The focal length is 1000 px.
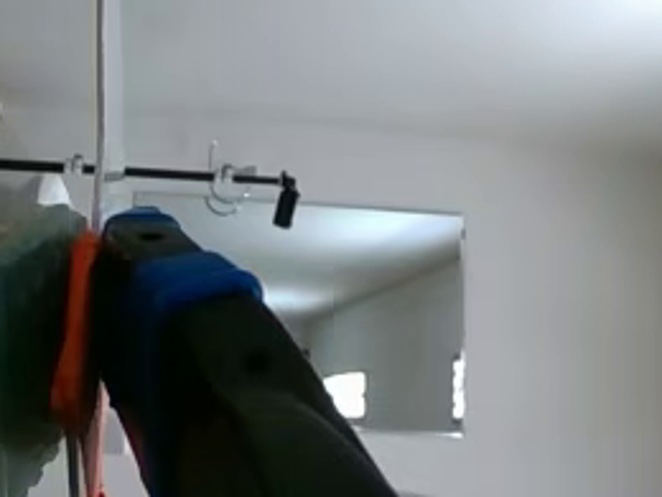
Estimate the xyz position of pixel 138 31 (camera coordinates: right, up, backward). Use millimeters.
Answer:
(-410, 461, -2077)

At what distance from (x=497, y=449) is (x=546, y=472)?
0.130m

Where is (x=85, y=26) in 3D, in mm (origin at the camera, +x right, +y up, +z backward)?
(-519, 469, -2047)

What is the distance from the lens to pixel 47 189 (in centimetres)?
210.8

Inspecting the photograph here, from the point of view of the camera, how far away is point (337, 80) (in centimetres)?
231.3

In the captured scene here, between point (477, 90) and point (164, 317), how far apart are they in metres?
2.309

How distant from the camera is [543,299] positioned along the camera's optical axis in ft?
8.683

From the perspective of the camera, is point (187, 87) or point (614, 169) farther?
point (614, 169)

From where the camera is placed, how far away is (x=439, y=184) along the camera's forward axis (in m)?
2.649

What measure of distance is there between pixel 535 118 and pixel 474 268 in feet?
1.349

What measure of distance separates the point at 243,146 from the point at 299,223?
0.253 meters

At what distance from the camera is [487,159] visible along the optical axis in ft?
8.771

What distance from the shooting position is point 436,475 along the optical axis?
100.36 inches

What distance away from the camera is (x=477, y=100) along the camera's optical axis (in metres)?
2.400

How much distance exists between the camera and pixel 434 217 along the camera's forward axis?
2631mm

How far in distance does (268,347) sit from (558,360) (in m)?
2.613

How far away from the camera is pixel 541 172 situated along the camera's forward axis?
2.689m

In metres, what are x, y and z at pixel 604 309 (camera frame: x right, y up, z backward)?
(0.685, -0.153, -2.663)

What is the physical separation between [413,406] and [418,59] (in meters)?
1.006
